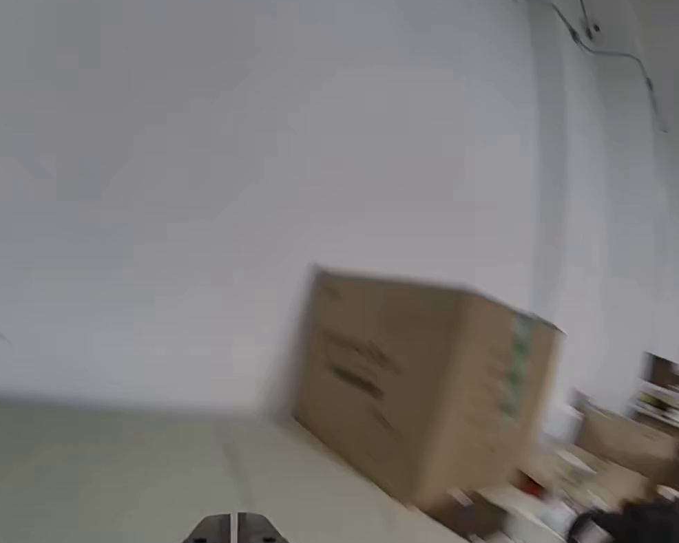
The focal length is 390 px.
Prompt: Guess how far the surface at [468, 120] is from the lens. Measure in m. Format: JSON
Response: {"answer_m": 1.77}

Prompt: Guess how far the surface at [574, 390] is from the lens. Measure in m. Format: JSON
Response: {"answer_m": 2.24}

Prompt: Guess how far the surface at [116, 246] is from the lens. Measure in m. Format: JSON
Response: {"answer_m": 0.93}

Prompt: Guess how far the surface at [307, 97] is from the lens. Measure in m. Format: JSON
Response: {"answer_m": 1.27}

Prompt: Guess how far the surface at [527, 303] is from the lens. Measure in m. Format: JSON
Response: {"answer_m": 2.16}

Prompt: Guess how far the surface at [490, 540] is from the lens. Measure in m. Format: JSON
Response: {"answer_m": 0.67}

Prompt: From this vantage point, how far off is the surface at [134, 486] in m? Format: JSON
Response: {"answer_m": 0.56}

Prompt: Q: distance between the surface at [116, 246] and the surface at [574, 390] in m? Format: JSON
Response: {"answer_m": 2.63}

